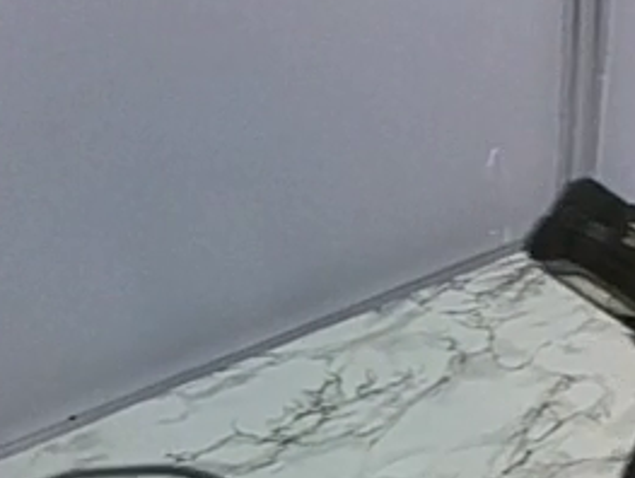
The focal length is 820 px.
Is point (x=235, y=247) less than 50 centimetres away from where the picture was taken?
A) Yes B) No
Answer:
B) No
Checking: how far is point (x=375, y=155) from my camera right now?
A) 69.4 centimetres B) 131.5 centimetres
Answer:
A) 69.4 centimetres
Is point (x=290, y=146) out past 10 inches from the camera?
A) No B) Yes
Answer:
B) Yes
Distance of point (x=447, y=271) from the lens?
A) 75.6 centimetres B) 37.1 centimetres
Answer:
A) 75.6 centimetres
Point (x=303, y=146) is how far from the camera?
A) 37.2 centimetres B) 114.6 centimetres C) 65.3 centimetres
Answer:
C) 65.3 centimetres
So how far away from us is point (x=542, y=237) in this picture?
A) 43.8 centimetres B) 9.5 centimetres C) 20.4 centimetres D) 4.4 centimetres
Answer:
C) 20.4 centimetres
